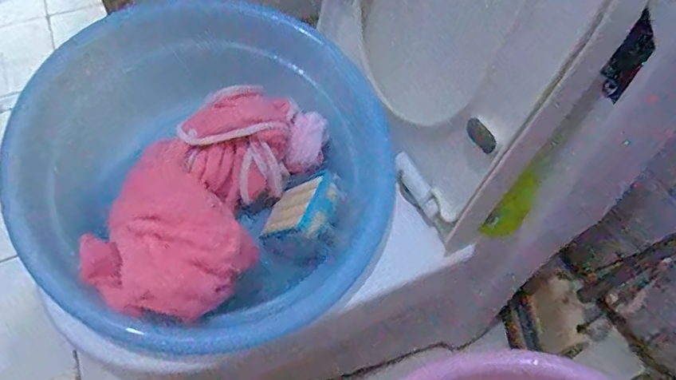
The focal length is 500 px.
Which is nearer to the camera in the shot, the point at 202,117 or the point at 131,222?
the point at 131,222

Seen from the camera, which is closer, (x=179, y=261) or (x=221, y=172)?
(x=179, y=261)

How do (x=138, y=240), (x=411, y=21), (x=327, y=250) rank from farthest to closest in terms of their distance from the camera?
1. (x=411, y=21)
2. (x=327, y=250)
3. (x=138, y=240)

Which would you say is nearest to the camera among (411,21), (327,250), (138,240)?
(138,240)

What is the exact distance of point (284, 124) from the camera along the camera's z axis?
0.54m

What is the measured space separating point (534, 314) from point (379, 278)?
14.40 inches

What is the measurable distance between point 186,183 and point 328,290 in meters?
0.18

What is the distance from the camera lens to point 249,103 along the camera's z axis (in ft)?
1.77

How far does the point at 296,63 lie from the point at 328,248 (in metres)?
0.23

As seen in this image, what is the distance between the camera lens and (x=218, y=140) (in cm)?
53.3

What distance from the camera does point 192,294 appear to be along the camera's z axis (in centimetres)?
46.1

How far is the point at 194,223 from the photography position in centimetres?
46.9

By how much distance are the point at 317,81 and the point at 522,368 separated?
1.263 ft

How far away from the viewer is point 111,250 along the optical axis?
452mm

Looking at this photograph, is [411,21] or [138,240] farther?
[411,21]

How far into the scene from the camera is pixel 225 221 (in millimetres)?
490

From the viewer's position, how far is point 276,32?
0.57 metres

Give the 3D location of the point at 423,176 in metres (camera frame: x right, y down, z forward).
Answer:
(0.092, -0.015, 0.538)

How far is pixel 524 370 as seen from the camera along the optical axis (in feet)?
1.32

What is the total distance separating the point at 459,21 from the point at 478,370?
1.208 ft

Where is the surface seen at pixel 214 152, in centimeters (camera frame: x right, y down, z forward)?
(-13.2, -4.1, 53.7)

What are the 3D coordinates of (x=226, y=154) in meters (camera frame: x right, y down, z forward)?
(-0.120, -0.038, 0.539)

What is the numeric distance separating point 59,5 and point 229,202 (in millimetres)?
974
